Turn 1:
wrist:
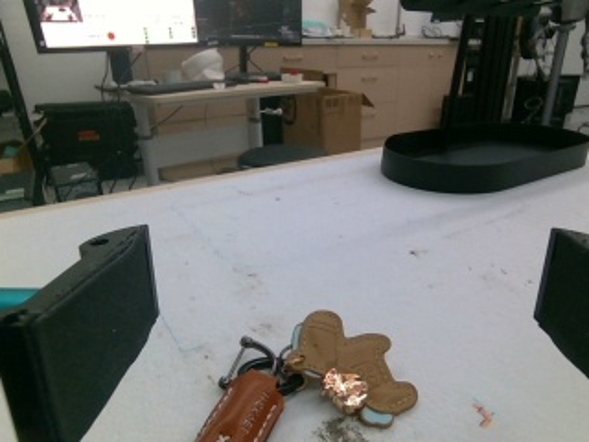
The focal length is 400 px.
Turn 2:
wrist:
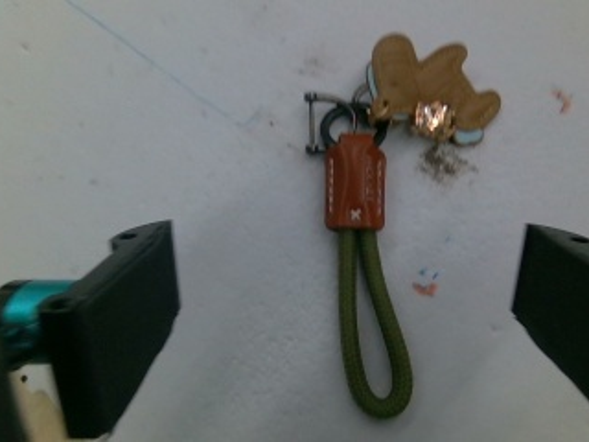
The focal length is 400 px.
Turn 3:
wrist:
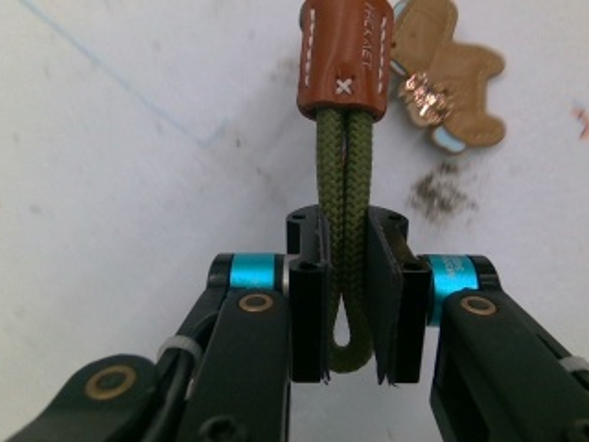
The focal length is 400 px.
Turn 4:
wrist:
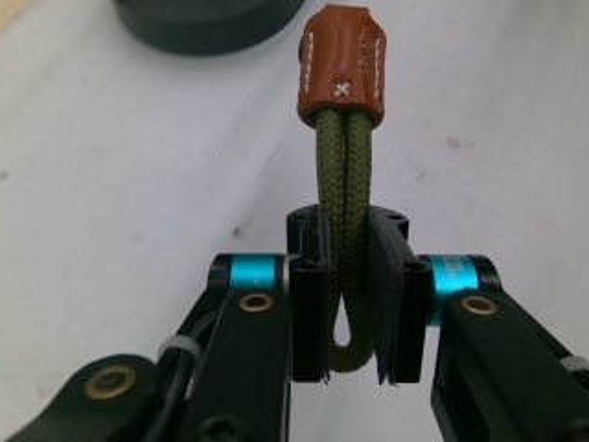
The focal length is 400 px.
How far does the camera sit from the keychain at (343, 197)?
9.0 cm
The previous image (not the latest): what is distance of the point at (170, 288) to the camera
14.8 cm
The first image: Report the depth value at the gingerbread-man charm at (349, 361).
17.3 cm
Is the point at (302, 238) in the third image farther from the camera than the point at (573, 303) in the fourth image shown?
Nope
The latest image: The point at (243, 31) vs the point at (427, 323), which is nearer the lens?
The point at (427, 323)
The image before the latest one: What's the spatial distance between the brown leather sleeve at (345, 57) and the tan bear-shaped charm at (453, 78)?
6.5 cm
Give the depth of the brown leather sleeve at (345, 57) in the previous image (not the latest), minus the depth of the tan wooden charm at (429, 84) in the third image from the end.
-7.1 cm
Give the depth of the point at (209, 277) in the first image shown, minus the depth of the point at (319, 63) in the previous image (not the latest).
16.9 cm
